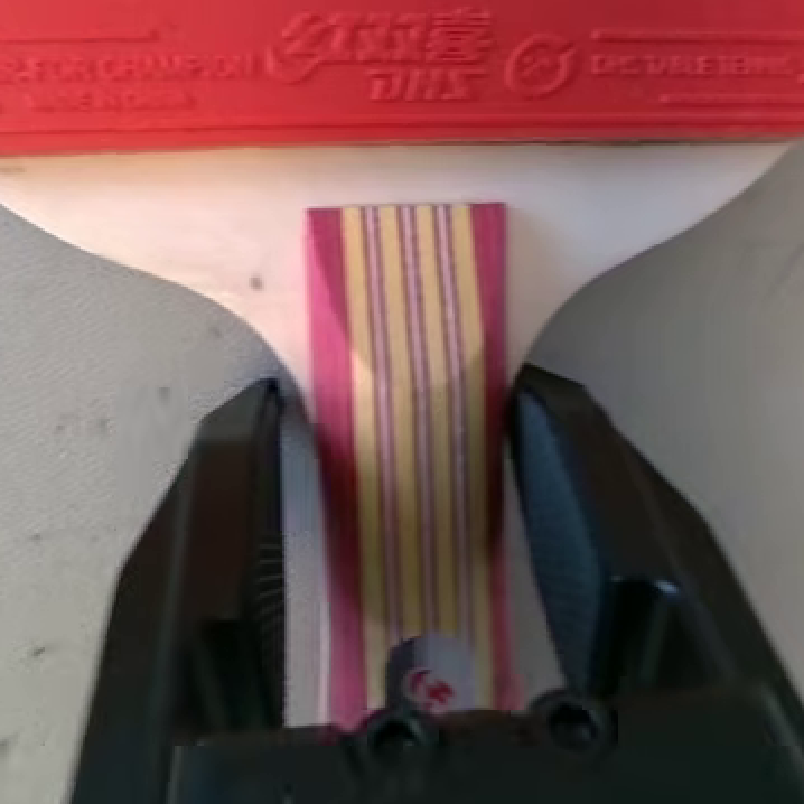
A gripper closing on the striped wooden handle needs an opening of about 2.4 centimetres.
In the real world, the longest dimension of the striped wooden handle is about 5.7 centimetres.
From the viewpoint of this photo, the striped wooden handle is 11.2 centimetres away.
